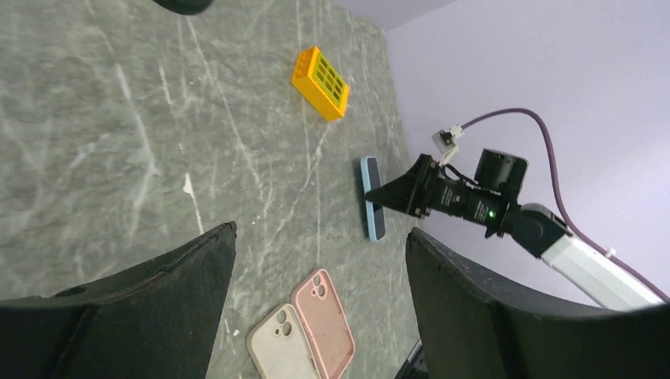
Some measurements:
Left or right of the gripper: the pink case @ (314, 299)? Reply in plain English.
In the photo, the pink case @ (314, 299) is found to the left of the gripper.

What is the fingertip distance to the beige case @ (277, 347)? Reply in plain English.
Straight-line range from the fingertips to the beige case @ (277, 347): 12.1in.

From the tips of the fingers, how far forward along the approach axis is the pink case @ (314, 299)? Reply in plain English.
The approach-axis offset between the TCP and the pink case @ (314, 299) is 4.0in.

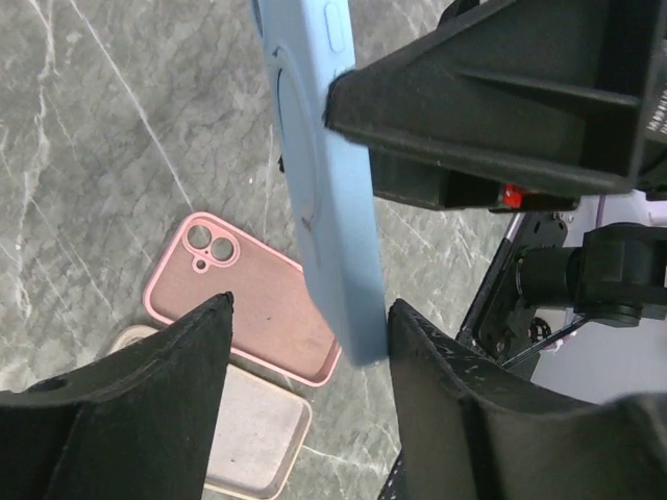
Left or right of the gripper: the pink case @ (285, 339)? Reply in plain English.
In the photo, the pink case @ (285, 339) is found to the left of the gripper.

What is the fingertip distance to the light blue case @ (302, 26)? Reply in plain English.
Straight-line range from the fingertips to the light blue case @ (302, 26): 3.3in.

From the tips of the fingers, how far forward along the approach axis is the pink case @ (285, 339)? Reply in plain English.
The approach-axis offset between the TCP and the pink case @ (285, 339) is 3.1in.

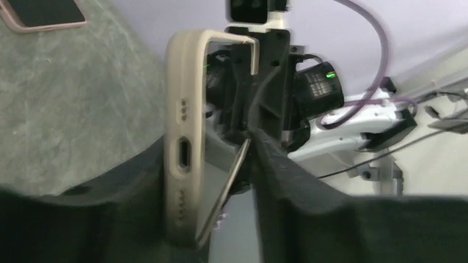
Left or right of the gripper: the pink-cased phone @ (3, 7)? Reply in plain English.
In the photo, the pink-cased phone @ (3, 7) is found to the left of the gripper.

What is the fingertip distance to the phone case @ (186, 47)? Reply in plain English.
Straight-line range from the fingertips to the phone case @ (186, 47): 2.6in.

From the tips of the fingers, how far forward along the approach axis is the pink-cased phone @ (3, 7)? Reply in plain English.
The approach-axis offset between the TCP and the pink-cased phone @ (3, 7) is 10.0in.

